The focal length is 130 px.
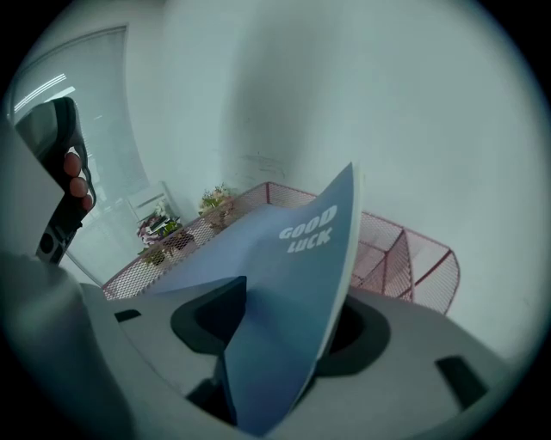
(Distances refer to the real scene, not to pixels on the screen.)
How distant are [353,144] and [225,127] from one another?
351 mm

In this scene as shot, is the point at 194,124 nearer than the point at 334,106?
No

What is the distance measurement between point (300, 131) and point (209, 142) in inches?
14.21

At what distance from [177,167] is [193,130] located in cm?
38.8

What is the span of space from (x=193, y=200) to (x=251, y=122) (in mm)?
690

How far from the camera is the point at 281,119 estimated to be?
23.0 centimetres

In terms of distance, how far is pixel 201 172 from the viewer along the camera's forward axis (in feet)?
1.764

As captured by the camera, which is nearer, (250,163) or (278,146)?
(278,146)

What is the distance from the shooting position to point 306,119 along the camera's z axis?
0.204 meters

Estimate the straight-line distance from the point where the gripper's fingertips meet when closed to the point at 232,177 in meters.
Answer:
0.399

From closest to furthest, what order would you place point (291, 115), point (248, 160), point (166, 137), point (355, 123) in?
point (355, 123) < point (291, 115) < point (248, 160) < point (166, 137)

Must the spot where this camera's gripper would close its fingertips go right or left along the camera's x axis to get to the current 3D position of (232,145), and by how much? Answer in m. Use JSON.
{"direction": "left", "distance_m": 0.125}

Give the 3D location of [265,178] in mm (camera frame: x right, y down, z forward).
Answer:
(-28, -105, 336)

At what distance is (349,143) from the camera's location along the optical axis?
0.182m

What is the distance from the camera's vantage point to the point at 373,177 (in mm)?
183

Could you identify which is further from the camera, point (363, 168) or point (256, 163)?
point (256, 163)

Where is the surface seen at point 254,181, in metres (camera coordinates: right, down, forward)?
(-0.063, -0.105, 0.369)

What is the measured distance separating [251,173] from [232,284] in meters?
0.332

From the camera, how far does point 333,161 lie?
0.705ft

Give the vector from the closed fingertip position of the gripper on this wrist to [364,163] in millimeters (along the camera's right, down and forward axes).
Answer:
(153, -143, 76)

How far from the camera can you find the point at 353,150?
7.21 inches

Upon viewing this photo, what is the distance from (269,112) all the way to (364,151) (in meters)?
0.210

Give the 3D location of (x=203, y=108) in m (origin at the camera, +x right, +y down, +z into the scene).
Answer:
(-0.251, -0.378, 0.336)

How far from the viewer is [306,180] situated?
0.269 meters

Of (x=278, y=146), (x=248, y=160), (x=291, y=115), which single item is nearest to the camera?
(x=291, y=115)

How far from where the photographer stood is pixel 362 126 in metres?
0.154
